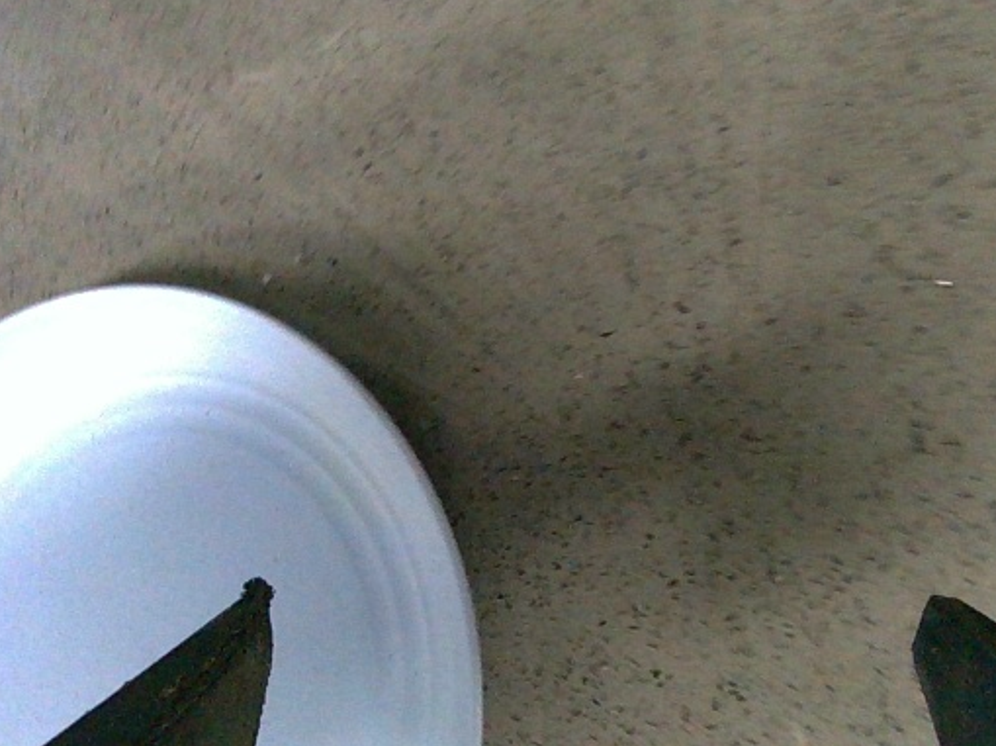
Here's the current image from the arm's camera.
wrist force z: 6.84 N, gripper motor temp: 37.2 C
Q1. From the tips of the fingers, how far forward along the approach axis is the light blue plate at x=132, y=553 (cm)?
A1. 10.3 centimeters.

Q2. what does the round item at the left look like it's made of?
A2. It looks like smooth plastic, though it could be glazed ceramic.

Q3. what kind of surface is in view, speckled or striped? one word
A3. Speckled

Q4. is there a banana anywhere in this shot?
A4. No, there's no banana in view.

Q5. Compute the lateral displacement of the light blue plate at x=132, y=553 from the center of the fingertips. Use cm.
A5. 12.1 centimeters to the left.

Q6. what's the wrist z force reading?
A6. The wrist z force reads 6.84 N.

